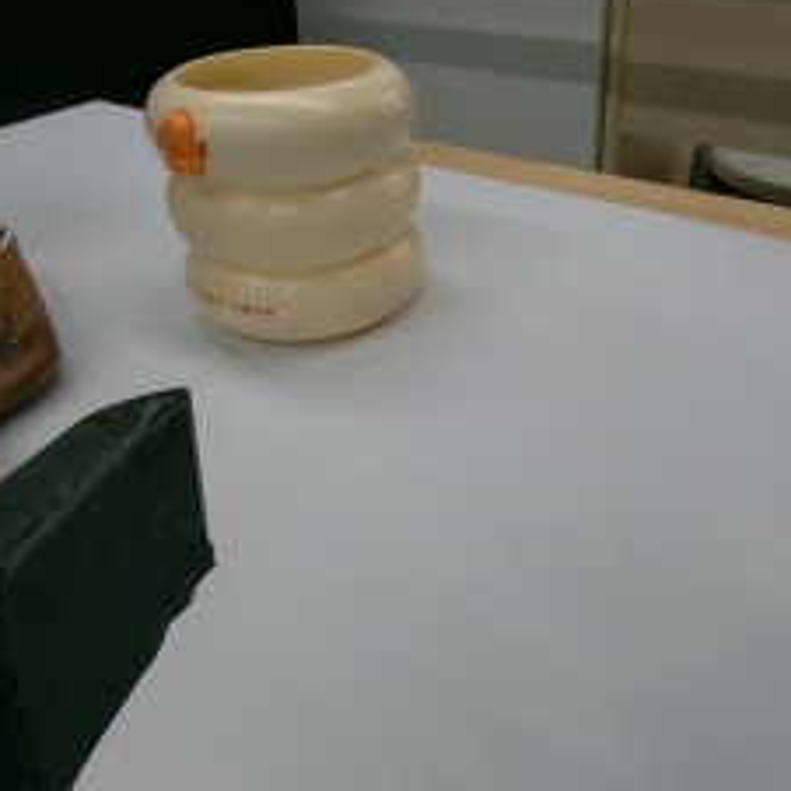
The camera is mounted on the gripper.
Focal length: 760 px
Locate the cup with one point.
<285, 187>
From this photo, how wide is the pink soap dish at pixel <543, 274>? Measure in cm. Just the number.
Can't see any pink soap dish.
